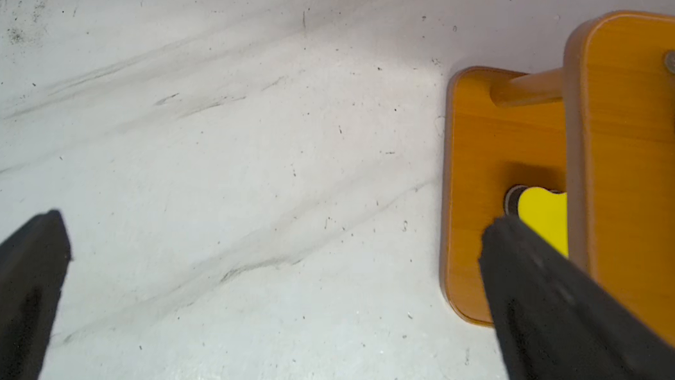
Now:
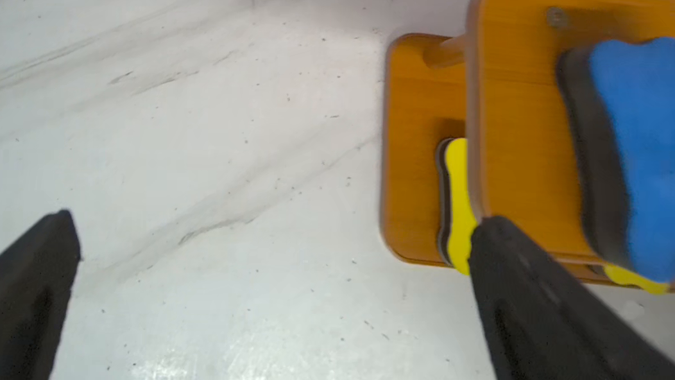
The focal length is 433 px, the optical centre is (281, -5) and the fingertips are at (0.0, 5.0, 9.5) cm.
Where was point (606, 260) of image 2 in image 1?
out of view
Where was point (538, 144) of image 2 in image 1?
[660, 214]
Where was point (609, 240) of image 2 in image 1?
out of view
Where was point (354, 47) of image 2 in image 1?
[412, 79]
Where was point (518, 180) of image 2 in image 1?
[633, 254]
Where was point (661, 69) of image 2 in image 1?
out of view
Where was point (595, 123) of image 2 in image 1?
out of view
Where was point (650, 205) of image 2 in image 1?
out of view
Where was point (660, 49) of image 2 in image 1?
out of view
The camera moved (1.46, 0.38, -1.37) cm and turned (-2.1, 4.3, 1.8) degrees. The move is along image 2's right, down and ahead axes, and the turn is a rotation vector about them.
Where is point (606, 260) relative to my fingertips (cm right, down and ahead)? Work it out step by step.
Same point in image 1: out of view, so can't triangulate
Depth by eye ≈ 14.6 cm
Right of the camera ≈ 11.0 cm
Down from the camera ≈ 8.4 cm
Offset = (right, down, depth) − fingertips = (11.0, 8.4, 14.6) − (0.0, 5.0, 9.5) = (11.0, 3.4, 5.1) cm
If I closed now, would that point be between the fingertips? no
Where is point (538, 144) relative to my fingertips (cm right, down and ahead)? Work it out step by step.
Same point in image 1: (660, 214)
Lens distortion: small
Corrected for the turn = (660, 214) rotated by (2.1, -4.3, -1.8) degrees = (606, 172)
Shift in x = 606 − 538 = 68 px
Pixels from centre = 606 − 281 = 325 px
Depth = (focal length × move right − pixels from centre × move ahead) ÷ shift = (433 × 1.46 − 325 × (-1.37)) ÷ 68 = (632.18 − (-445.25)) ÷ 68 = 1077.43 ÷ 68 = 15.8 cm
Right of the camera ≈ 9.4 cm
Down from the camera ≈ 5.2 cm
Offset = (right, down, depth) − fingertips = (9.4, 5.2, 15.8) − (0.0, 5.0, 9.5) = (9.4, 0.2, 6.3) cm
If I closed now, would that point be between the fingertips? no
